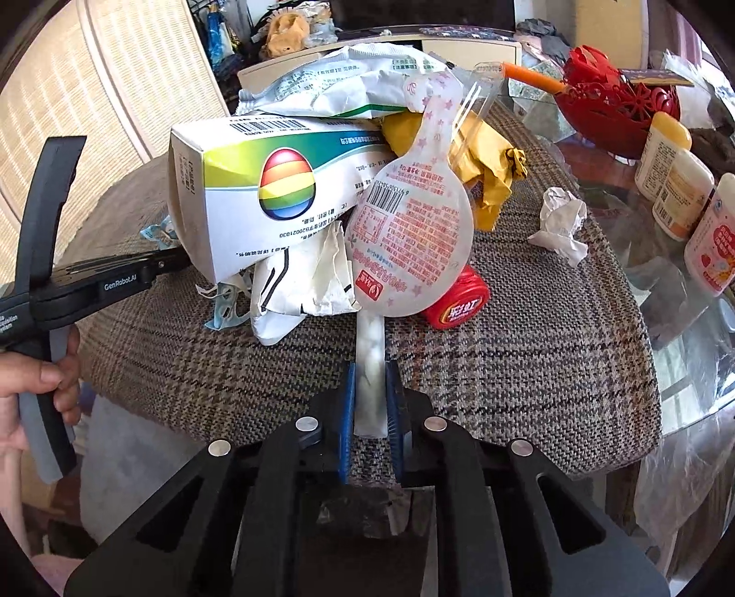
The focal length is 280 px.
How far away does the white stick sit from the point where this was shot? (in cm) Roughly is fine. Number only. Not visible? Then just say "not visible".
12

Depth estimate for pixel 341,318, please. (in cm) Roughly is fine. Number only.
15

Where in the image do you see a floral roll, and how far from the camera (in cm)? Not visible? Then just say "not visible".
not visible

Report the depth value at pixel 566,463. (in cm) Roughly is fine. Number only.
9

